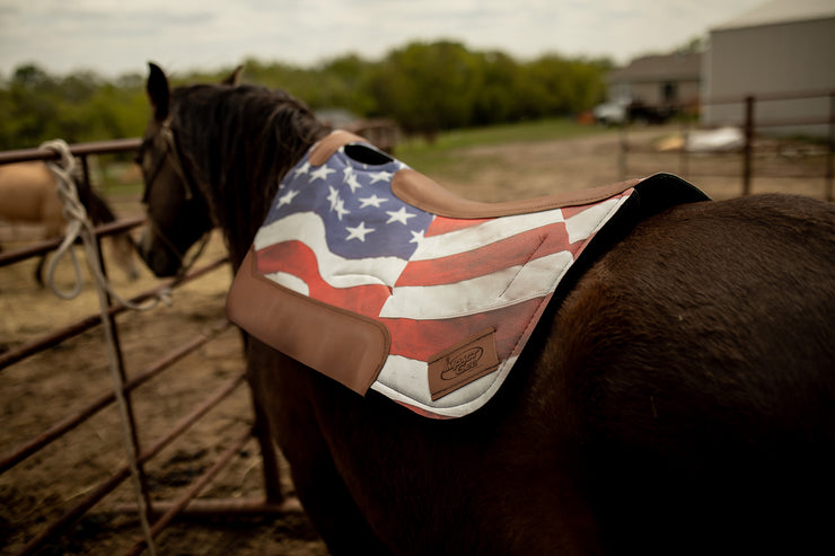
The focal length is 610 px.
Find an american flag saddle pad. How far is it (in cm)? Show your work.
Location: (413, 274)
Edges: (230, 291), (704, 196)
Size in pixels = √((704 - 230)² + (291 - 196)²) = 483 px
True size ≈ 70.0 cm
Distance from the camera = focal length · true size / size in pixels = 610 · 70.0 / 483 = 88.4 cm
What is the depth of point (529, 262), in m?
0.779
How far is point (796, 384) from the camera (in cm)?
63.5
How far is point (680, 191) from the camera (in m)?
0.803
